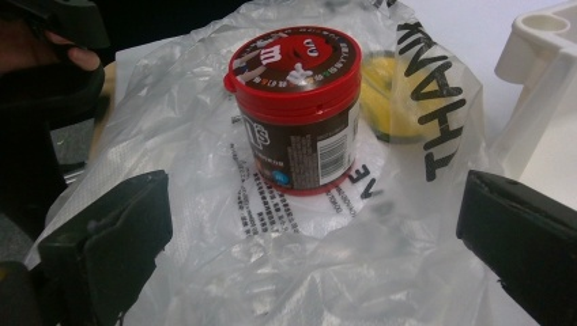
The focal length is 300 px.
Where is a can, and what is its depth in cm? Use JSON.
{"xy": [293, 76], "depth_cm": 12.7}
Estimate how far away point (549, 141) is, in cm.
17.7
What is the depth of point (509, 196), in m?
0.071
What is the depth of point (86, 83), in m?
0.254
